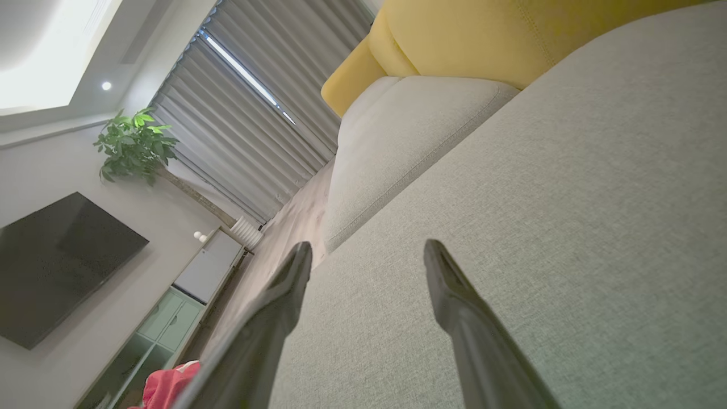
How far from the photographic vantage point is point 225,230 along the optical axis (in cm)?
309.8

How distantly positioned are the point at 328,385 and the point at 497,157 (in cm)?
28.8

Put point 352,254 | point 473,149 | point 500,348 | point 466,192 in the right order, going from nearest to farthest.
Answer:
point 500,348, point 466,192, point 473,149, point 352,254

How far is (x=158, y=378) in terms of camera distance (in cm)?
46.3

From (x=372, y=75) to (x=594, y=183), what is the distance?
8.826ft

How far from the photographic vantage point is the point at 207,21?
10.034 feet

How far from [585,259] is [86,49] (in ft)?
12.228

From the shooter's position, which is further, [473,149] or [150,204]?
[150,204]

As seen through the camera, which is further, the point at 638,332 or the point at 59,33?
the point at 59,33

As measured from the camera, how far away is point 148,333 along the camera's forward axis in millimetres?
1883

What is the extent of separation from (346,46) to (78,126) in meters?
3.005

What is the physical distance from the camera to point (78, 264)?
2.029m

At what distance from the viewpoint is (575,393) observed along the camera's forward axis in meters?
0.134

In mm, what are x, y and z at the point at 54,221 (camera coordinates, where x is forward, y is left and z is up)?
(2059, 2405, 41)

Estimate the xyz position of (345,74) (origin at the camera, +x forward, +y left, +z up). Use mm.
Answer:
(2545, 173, 1402)

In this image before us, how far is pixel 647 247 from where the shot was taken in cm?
15.0

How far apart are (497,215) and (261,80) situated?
382.5 centimetres

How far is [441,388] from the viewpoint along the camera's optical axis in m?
0.181

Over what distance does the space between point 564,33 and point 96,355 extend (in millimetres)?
2881

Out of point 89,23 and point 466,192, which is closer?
point 466,192

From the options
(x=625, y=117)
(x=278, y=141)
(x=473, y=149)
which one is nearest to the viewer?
(x=625, y=117)

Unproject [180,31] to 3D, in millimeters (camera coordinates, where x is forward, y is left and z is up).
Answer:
(3023, 2046, 2189)

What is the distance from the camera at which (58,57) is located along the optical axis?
2144 mm
